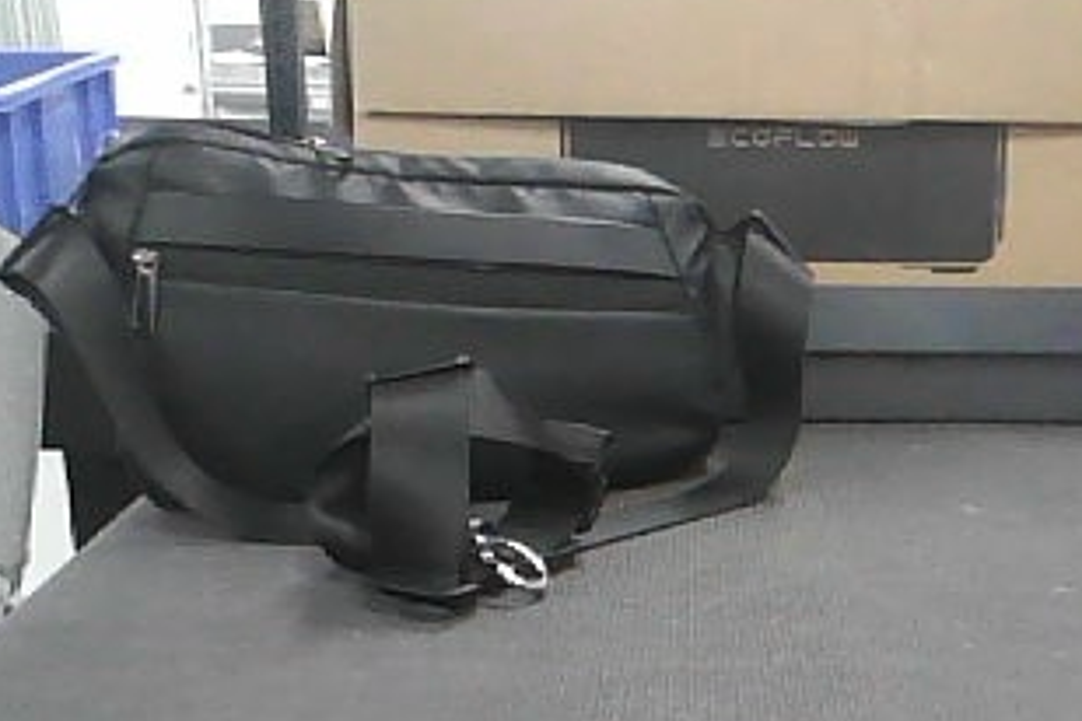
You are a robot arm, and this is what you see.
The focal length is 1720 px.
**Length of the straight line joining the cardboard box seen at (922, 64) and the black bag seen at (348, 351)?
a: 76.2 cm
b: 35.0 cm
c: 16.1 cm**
b

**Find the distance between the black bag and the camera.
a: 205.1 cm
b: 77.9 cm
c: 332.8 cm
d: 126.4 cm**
b

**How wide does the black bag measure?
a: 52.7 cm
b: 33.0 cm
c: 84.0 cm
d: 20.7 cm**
b

